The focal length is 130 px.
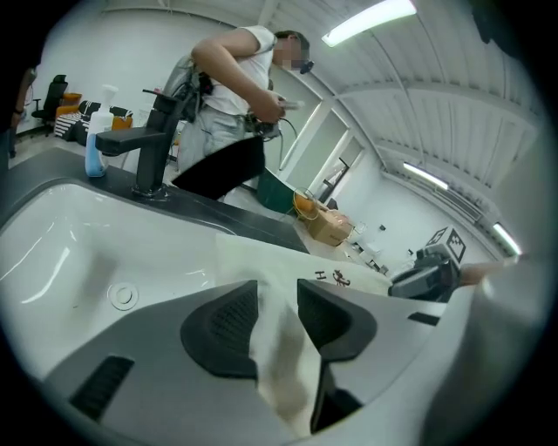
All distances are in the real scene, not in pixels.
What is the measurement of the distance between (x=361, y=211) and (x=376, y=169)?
151.5cm

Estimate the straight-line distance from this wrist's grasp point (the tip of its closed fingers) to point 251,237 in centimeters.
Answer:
17.5

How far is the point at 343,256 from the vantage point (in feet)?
8.666

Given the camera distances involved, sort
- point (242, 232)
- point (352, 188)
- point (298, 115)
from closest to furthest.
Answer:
1. point (242, 232)
2. point (298, 115)
3. point (352, 188)

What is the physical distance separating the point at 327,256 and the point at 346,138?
9.300 feet

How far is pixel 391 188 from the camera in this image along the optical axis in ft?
11.295

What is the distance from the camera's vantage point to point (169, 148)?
0.187m

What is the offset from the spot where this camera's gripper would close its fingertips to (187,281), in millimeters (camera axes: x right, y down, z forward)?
(-125, 31, 33)

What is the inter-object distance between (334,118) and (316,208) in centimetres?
216.7

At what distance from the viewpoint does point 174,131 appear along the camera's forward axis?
0.572ft

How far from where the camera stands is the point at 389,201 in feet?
11.319

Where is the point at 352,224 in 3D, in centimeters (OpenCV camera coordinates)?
(170.1, 15.4, 268.8)

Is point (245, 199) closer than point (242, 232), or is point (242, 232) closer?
point (242, 232)

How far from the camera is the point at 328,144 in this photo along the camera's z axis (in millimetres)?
2796

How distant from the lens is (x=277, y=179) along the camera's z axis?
2.159 meters

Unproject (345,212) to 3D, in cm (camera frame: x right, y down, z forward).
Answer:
(234.5, -15.2, 414.3)

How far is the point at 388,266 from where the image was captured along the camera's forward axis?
9.862 ft

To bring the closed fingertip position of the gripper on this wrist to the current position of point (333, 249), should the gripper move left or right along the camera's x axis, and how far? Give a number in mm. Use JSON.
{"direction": "right", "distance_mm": 1218}

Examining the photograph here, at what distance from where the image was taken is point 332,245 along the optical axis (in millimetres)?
2733

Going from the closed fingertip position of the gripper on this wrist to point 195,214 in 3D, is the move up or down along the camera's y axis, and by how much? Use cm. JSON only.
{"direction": "up", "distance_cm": 5.9}

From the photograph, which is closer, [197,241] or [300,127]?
[197,241]

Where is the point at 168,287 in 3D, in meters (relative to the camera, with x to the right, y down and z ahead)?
(-0.135, 0.088, 0.125)

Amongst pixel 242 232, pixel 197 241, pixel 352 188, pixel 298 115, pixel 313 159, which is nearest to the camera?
pixel 197 241

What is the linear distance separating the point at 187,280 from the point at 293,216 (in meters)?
2.838

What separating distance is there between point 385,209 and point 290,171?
3.356 meters

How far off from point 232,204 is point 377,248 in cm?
401.8

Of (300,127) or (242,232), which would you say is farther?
(300,127)
